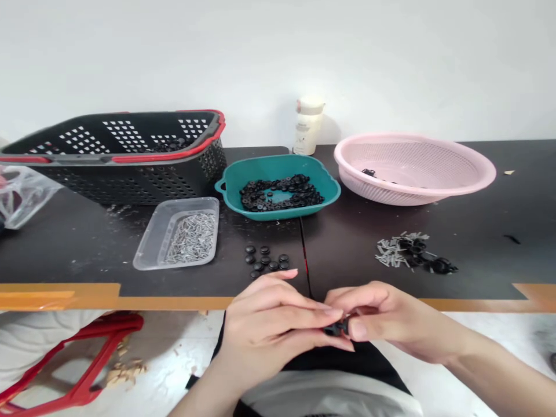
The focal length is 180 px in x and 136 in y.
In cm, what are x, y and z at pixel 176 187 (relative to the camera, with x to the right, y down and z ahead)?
(-19.9, -5.5, 35.0)

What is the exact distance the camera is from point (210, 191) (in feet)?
1.275

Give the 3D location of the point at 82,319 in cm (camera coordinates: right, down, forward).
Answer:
(-53.9, 40.4, 48.6)

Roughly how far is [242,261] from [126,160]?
27.8 cm

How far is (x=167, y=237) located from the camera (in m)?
0.332

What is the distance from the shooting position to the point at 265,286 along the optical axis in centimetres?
16.1

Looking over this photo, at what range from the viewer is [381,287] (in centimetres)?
18.4

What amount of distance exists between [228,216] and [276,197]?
0.402 ft

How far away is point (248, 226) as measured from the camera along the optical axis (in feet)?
1.214

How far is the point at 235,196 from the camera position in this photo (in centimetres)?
38.0

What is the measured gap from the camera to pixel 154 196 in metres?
0.380

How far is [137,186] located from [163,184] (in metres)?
0.056

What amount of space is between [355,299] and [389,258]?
0.191m

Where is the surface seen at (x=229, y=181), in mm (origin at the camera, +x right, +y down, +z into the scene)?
(-101, -75, 378)

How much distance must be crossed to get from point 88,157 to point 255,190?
290 mm

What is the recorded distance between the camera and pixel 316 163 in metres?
0.399

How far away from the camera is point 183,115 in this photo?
0.411 meters
